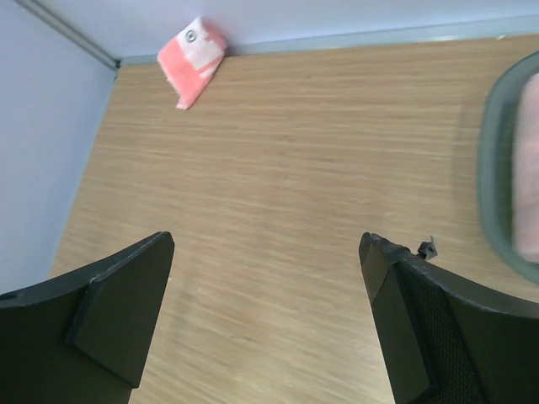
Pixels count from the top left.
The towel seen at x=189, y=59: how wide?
0.129 meters
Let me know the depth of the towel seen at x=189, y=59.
0.613 meters
